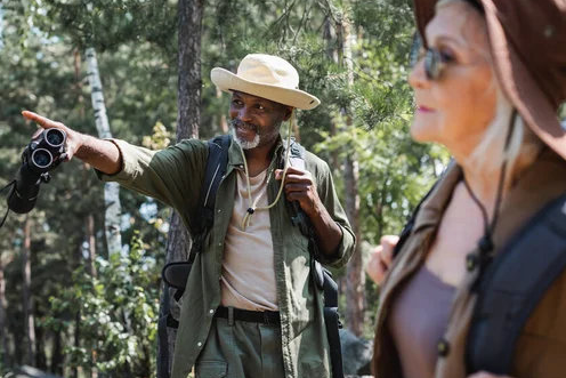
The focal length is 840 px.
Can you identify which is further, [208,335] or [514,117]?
[208,335]

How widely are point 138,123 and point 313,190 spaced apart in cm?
1852

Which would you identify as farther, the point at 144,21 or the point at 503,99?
the point at 144,21

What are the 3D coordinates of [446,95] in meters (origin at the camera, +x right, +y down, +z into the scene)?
(0.34, -0.20, 1.75)

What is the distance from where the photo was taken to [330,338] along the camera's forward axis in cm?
395

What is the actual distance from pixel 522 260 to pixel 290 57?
4521mm

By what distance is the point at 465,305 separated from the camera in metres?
1.64

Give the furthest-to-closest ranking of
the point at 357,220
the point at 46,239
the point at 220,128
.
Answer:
the point at 46,239
the point at 220,128
the point at 357,220

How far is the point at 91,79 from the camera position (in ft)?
45.2

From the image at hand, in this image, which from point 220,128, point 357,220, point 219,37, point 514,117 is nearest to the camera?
point 514,117

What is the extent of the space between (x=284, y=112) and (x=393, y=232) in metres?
13.2

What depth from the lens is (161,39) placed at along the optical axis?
8.64m

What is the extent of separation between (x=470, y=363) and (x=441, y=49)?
25.6 inches

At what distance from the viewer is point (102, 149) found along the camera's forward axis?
3243mm

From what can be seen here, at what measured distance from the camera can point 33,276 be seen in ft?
96.4

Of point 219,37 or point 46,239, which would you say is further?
point 46,239

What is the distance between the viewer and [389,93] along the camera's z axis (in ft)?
17.8

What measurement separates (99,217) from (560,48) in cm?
2642

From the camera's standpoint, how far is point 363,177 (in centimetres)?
1604

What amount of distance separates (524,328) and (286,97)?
253 cm

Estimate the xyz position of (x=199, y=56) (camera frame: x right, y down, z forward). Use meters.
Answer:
(-0.63, -1.00, 6.32)

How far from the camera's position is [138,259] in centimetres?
894

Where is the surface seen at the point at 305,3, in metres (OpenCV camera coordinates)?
(0.18, -1.52, 6.90)
